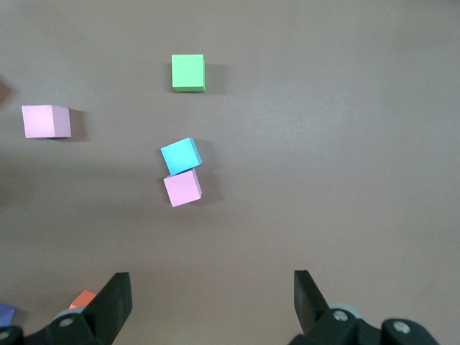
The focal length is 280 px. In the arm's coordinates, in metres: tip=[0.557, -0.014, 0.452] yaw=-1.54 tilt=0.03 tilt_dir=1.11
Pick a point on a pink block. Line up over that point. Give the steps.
Pink block: pixel (182, 186)
Spot straight below the gripper: (230, 180)
Offset right in the picture ≈ -0.093 m
Offset up in the picture ≈ -0.005 m
Picture right, in the arm's axes = (cos(yaw), sin(yaw)) = (cos(-1.54), sin(-1.54)) = (0.031, -1.000)
Picture up, in the arm's axes = (-sin(yaw), cos(yaw)) = (1.000, 0.031)
Move = offset right × picture right + offset up × picture up = -0.093 × (0.031, -1.000) + (-0.005) × (1.000, 0.031) = (-0.008, 0.093) m
New position = tip + move = (0.557, -0.014) + (-0.008, 0.093) = (0.549, 0.079) m
Distance to move = √((-0.008)² + 0.093²) = 0.093 m
Lined up before moving (within 0.02 m)? 0.093 ≥ 0.02, so no
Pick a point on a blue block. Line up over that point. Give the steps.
Blue block: pixel (181, 154)
Spot straight below the gripper: (230, 180)
Offset right in the picture ≈ -0.095 m
Offset up in the picture ≈ 0.058 m
Picture right, in the arm's axes = (cos(yaw), sin(yaw)) = (cos(-1.54), sin(-1.54)) = (0.031, -1.000)
Picture up, in the arm's axes = (-sin(yaw), cos(yaw)) = (1.000, 0.031)
Move = offset right × picture right + offset up × picture up = -0.095 × (0.031, -1.000) + 0.058 × (1.000, 0.031) = (0.055, 0.097) m
New position = tip + move = (0.557, -0.014) + (0.055, 0.097) = (0.612, 0.083) m
Distance to move = √(0.055² + 0.097²) = 0.112 m
Lined up before moving (within 0.02 m)? 0.112 ≥ 0.02, so no
